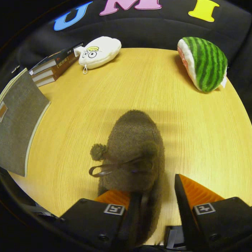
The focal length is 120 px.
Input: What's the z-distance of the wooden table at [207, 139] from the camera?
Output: Approx. 18.9 cm.
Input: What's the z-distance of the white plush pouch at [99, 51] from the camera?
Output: Approx. 33.1 cm.
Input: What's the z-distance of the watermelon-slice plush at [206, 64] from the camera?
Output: Approx. 20.4 cm.
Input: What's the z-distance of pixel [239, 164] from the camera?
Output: Approx. 14.2 cm.
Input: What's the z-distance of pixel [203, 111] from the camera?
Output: Approx. 22.7 cm.
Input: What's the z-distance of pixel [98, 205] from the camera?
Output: Approx. 6.9 cm.
